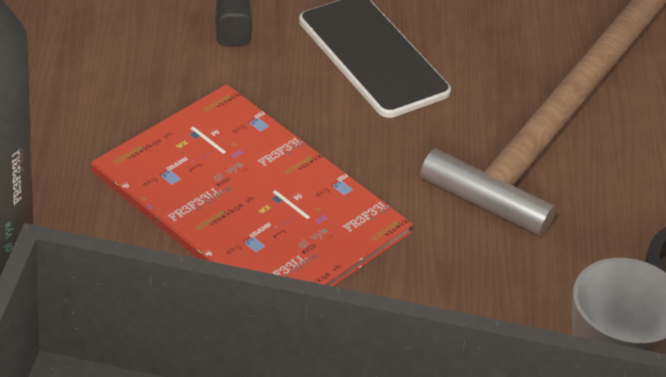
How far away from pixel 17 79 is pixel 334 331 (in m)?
0.275

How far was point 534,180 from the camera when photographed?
5.178ft

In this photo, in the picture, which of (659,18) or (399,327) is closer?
(399,327)

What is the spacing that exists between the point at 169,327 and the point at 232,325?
0.047 m

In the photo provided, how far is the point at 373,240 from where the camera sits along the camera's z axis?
1.498 meters

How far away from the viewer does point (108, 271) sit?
1.325 metres

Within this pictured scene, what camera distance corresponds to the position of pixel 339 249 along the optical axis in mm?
1488

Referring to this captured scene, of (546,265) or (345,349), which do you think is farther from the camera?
(546,265)

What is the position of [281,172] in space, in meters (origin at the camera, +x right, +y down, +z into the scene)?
(-0.041, -0.013, 1.544)

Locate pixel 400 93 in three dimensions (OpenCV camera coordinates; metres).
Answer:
(0.057, -0.081, 1.629)

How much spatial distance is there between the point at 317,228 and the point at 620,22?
375 mm

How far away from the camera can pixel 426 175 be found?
1.551 meters

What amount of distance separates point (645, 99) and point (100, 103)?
0.470 m

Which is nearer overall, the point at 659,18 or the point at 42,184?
the point at 42,184

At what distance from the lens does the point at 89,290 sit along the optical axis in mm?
1342

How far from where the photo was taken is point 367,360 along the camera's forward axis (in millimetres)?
1336

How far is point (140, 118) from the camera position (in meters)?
1.590
